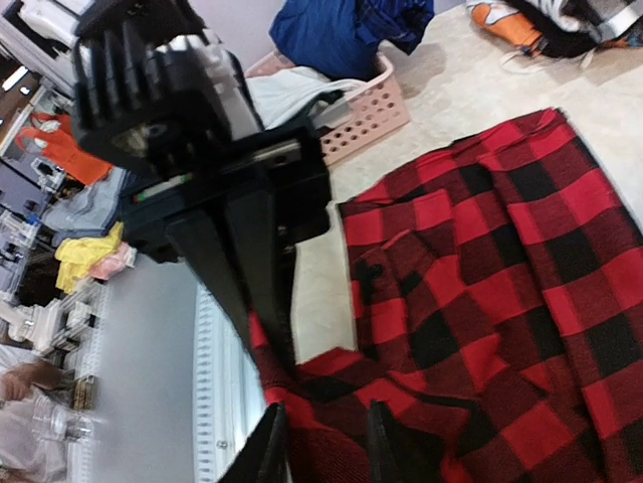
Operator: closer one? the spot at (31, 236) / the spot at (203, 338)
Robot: spot at (203, 338)
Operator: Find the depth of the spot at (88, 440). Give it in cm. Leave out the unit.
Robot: 46.0
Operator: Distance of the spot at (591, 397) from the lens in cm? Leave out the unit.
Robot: 16.3
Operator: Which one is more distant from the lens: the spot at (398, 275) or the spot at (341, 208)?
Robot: spot at (341, 208)
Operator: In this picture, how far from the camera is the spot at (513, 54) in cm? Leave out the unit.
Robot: 35.5
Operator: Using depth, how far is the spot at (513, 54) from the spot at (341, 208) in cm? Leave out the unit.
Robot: 31.0
